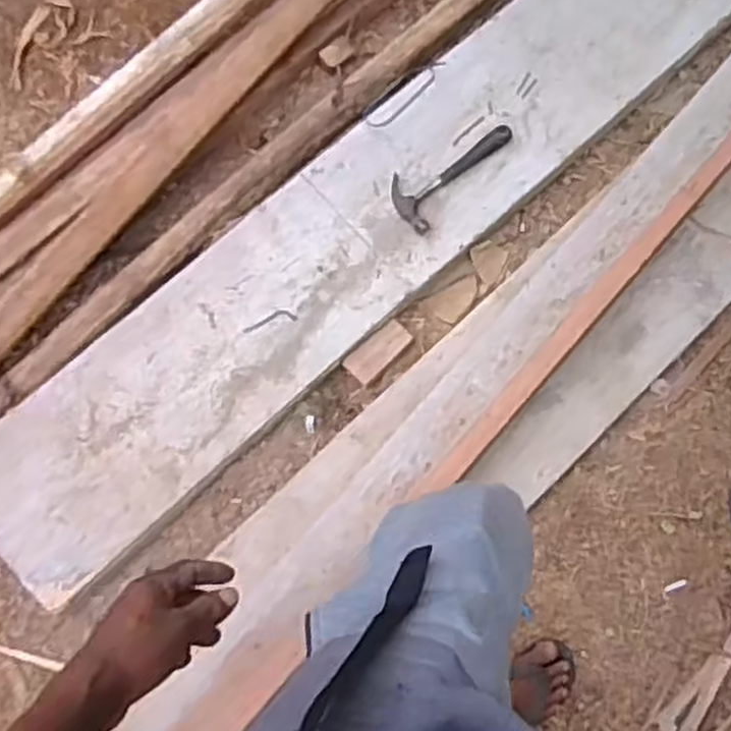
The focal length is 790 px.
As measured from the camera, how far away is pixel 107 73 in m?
1.453

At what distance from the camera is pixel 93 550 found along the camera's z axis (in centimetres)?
131.5

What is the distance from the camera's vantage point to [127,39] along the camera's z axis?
1464 mm

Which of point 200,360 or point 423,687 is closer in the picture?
point 423,687

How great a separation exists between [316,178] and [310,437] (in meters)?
0.439

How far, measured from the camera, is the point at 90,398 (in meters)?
1.356

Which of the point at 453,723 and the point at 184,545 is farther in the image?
the point at 184,545

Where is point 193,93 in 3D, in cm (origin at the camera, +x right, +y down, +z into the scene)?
(-27.4, -45.8, 135.2)

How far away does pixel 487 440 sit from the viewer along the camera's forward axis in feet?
3.962

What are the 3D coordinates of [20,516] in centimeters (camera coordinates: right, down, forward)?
(-50.1, 21.9, 133.1)

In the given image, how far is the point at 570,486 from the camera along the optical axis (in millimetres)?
1271

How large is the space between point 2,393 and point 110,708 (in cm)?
97.9

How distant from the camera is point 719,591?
3.975ft

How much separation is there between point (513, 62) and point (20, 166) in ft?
2.788

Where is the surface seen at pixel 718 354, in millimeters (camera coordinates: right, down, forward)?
(602, -19, 1260)

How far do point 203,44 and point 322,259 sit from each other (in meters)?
0.430

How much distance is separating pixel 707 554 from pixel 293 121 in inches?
40.69

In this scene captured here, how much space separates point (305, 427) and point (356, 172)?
438 mm

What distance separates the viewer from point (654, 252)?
4.081 ft

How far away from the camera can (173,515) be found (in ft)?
4.367

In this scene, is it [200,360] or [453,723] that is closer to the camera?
[453,723]
